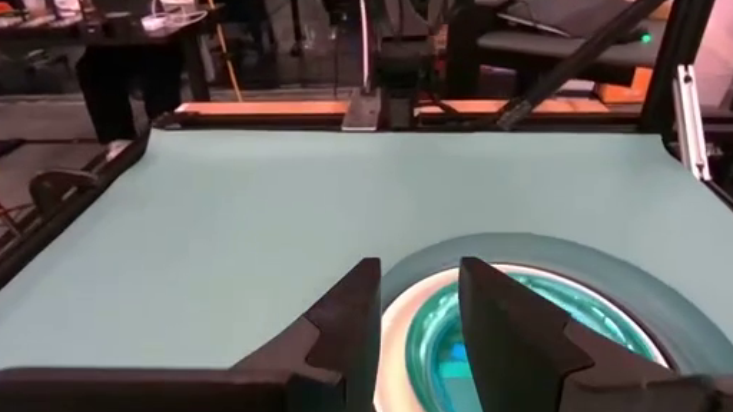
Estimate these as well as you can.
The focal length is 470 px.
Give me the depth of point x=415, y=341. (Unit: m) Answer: Around 0.319 meters.
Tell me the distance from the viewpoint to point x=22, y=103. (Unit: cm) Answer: Roughly 328.5 centimeters from the viewpoint.
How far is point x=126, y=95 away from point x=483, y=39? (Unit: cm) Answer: approx 210.7 centimeters
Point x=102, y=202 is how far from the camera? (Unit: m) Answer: It's about 0.567 meters away.
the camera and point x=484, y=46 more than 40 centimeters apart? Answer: Yep.
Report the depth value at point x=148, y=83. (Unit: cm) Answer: It's 223.3 centimeters away.
